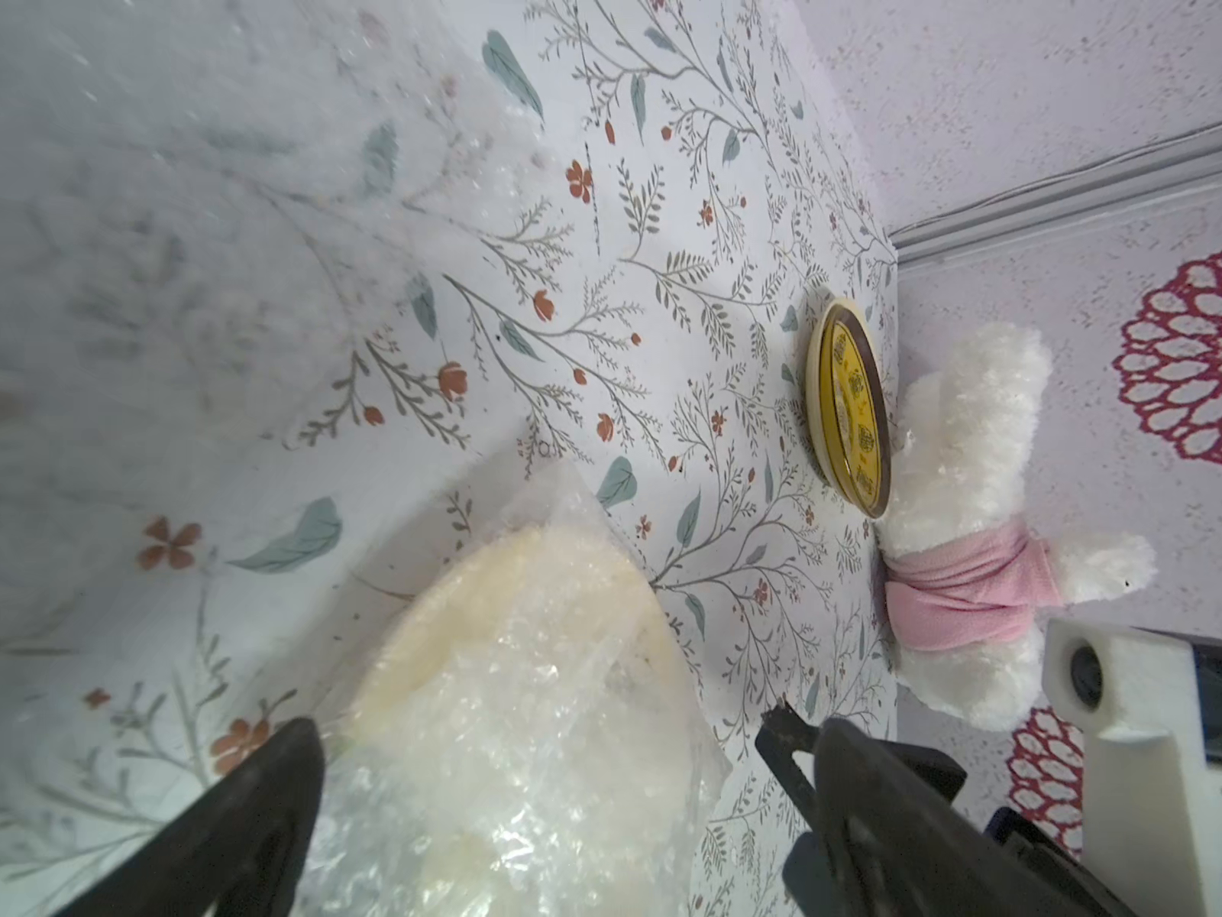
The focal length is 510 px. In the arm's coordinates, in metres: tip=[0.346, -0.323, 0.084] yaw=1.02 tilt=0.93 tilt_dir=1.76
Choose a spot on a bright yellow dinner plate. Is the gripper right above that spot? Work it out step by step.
Bright yellow dinner plate: at (853, 406)
Where the gripper would land: (391, 661)
Offset right in the image ~ 0.378 m
Offset up in the image ~ 0.117 m
Image right, in the arm's axes = (cos(yaw), sin(yaw)) = (cos(1.02), sin(1.02)) = (0.523, 0.852)
Image up, in the arm's axes = (-sin(yaw), cos(yaw)) = (-0.852, 0.523)
Move = offset right * image right + offset up * image up = 0.378 * (0.523, 0.852) + 0.117 * (-0.852, 0.523) = (0.098, 0.383) m
New position = tip + move = (0.346, -0.323) + (0.098, 0.383) = (0.444, 0.060) m
Length of the move = sqrt(0.098**2 + 0.383**2) = 0.395 m
Lined up (within 0.02 m)? 0.395 >= 0.02, so no
